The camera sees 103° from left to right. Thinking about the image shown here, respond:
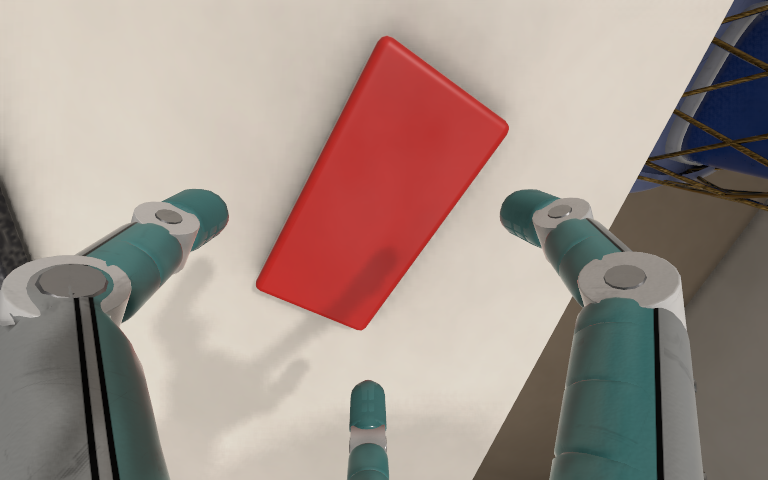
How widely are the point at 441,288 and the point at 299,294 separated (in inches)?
4.37

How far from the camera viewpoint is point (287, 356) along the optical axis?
0.895ft

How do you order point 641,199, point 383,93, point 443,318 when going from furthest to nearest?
point 641,199 → point 443,318 → point 383,93

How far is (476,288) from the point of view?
253 millimetres

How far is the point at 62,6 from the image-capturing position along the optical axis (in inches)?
6.15

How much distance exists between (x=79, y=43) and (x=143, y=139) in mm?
52

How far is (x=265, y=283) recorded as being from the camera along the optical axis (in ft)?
0.702

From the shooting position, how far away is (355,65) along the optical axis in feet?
0.578

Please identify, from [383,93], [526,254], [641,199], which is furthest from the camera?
[641,199]

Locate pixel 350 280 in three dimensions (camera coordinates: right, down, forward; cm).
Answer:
(-2.4, 2.9, 21.8)

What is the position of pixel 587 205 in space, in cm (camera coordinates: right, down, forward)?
(6.0, -1.0, 9.2)

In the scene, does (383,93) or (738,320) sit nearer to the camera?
(383,93)

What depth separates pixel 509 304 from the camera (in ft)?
0.863

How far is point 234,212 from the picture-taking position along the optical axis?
0.211 meters

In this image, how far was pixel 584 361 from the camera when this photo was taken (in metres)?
0.058

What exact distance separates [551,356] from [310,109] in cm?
154.5

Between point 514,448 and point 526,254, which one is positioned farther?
point 514,448

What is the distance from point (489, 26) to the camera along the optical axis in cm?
17.2

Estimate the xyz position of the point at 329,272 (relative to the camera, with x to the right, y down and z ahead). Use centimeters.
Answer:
(-3.8, 2.2, 21.4)

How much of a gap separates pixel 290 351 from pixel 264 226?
4.72 inches

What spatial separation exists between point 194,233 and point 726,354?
1737 mm

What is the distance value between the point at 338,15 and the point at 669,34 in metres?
0.191
